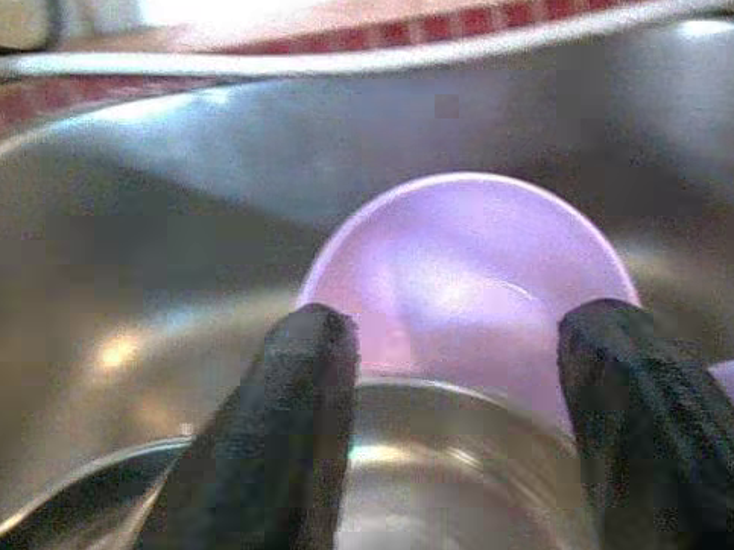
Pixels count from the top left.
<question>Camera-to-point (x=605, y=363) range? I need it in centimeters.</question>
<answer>7.8 cm.</answer>
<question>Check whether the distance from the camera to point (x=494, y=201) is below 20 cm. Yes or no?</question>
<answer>No.</answer>
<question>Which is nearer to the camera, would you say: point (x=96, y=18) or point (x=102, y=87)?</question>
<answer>Point (x=102, y=87).</answer>
